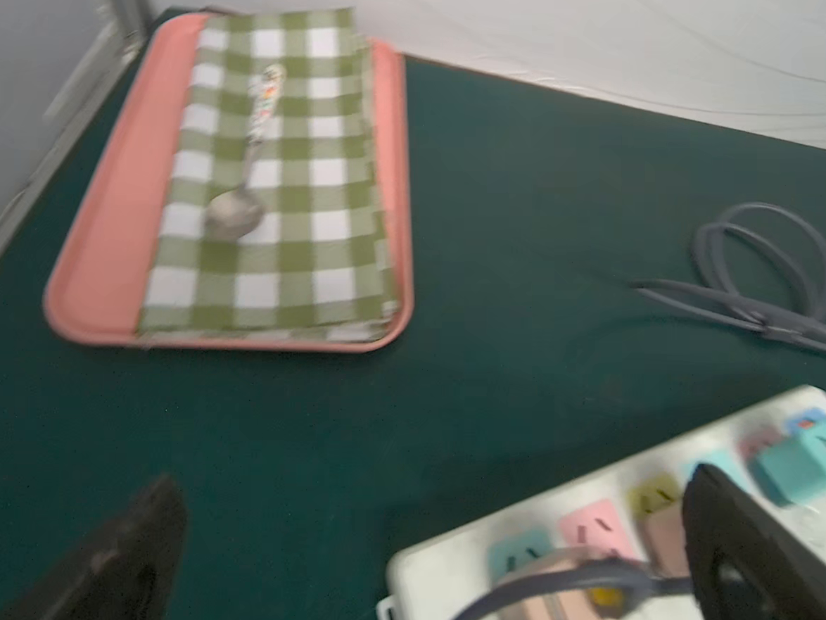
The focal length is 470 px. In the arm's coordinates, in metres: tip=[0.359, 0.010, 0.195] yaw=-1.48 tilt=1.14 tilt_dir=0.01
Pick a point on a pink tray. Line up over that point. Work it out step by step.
Pink tray: pixel (94, 271)
Going straight down, the gripper lands at: (351, 584)
Error right in the image ≈ -0.169 m
Error up in the image ≈ 0.148 m
Image right, in the arm's axes = (cos(yaw), sin(yaw)) = (cos(-1.48), sin(-1.48)) = (0.091, -0.996)
Image up, in the arm's axes = (-sin(yaw), cos(yaw)) = (0.996, 0.091)
Move = error right · image right + error up · image up = -0.169 · (0.091, -0.996) + 0.148 · (0.996, 0.091) = (0.132, 0.182) m
Target = tip + move = (0.359, 0.010) + (0.132, 0.182) = (0.491, 0.192) m
Distance to move = √(0.132² + 0.182²) = 0.225 m
Lined up already (within 0.02 m)? 0.225 ≥ 0.02, so no
